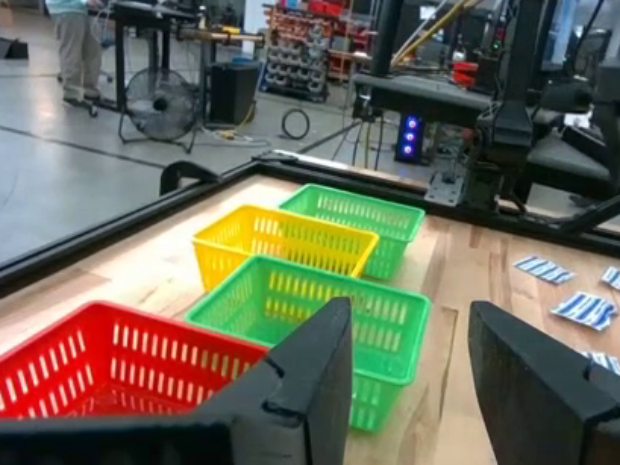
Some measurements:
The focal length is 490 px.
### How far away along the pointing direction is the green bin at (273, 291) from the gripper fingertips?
290 millimetres.

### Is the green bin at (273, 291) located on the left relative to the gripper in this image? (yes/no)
Yes.

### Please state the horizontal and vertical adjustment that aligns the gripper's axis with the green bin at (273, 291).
Left 96 millimetres, down 138 millimetres.

